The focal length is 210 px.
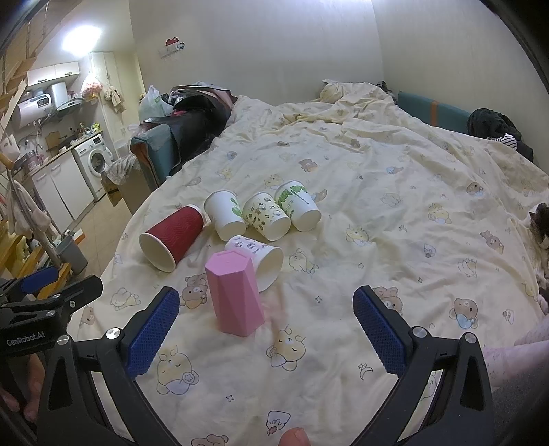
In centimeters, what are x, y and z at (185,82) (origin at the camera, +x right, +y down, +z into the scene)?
(-65.2, -118.3, 132.3)

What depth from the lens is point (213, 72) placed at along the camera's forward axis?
4.297 ft

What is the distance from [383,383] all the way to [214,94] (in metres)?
1.514

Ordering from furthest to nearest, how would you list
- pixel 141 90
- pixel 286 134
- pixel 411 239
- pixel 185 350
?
pixel 141 90
pixel 286 134
pixel 411 239
pixel 185 350

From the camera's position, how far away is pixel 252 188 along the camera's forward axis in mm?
533

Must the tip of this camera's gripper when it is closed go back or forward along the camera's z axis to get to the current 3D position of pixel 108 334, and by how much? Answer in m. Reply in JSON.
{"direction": "back", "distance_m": 0.067}

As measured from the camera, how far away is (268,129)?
962 mm

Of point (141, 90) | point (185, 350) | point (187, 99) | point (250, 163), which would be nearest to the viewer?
point (185, 350)

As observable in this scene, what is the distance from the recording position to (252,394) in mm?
179

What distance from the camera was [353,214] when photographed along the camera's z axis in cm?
39.8

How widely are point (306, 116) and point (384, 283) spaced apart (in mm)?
1089

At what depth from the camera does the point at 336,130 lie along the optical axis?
34.45 inches

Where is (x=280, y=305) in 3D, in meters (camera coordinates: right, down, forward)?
(0.019, 0.105, 0.273)

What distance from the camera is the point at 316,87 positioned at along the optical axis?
139.6cm

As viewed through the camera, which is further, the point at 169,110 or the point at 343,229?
the point at 169,110

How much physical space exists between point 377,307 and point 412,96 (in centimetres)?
162.3

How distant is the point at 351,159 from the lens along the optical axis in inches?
22.67

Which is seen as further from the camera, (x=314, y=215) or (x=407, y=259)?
(x=314, y=215)

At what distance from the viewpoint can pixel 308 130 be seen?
90.6 centimetres

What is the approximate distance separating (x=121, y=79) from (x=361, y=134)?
3564 millimetres

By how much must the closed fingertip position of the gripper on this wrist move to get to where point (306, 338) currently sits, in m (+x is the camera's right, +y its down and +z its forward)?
(0.047, 0.094, 0.092)

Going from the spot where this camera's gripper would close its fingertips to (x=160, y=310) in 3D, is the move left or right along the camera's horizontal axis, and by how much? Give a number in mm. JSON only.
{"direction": "left", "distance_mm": 53}

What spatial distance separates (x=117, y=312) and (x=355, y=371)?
347mm

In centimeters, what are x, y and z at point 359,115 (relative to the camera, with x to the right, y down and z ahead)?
(53.4, -64.1, 99.8)

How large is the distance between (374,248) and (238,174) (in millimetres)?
427

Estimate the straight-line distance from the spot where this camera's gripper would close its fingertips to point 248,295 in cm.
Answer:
10.8

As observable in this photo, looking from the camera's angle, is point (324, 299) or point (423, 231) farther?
point (423, 231)
